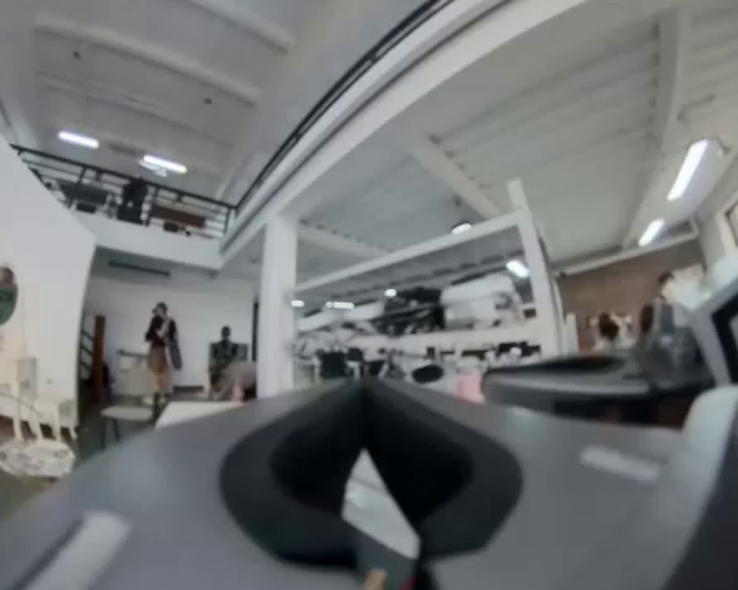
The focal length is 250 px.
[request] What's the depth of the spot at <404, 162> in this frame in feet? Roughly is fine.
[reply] 7ft.
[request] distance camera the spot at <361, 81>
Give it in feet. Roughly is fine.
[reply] 4ft.
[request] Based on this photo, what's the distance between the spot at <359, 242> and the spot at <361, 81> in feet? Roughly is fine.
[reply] 8ft.
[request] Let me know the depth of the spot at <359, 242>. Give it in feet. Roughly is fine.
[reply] 12ft.
